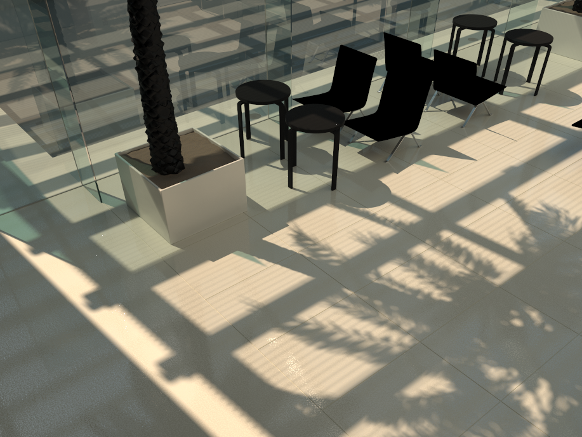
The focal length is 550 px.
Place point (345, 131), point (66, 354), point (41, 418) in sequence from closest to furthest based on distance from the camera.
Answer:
point (41, 418)
point (66, 354)
point (345, 131)

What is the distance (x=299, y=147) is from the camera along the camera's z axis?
762 cm

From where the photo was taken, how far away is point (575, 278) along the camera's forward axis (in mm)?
5367

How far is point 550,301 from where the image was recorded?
5099mm

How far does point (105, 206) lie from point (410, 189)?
3560 mm

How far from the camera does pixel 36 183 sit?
6.45m

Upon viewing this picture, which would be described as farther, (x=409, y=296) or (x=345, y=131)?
(x=345, y=131)

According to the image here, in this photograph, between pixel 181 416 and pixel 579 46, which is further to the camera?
pixel 579 46

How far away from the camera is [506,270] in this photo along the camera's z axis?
5.48m

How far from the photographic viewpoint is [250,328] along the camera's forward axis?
482 centimetres

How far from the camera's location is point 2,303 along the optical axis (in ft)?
16.7

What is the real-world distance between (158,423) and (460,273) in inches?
126

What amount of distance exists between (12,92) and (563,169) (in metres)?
6.38

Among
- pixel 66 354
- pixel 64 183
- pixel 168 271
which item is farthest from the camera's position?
pixel 64 183

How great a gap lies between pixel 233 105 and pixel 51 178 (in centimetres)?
259

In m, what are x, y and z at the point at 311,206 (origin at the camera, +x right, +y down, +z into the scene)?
(0.24, -0.12, 6.43)

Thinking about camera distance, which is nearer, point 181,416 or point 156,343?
point 181,416

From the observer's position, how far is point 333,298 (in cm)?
515

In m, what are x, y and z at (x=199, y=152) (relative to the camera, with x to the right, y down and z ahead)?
(-0.99, -0.70, 6.21)

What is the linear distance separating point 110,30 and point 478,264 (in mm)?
4599

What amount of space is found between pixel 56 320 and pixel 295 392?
2.31 m

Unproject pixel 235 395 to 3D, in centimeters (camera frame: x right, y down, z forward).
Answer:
(-44, 138, 420)

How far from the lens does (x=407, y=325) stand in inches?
191
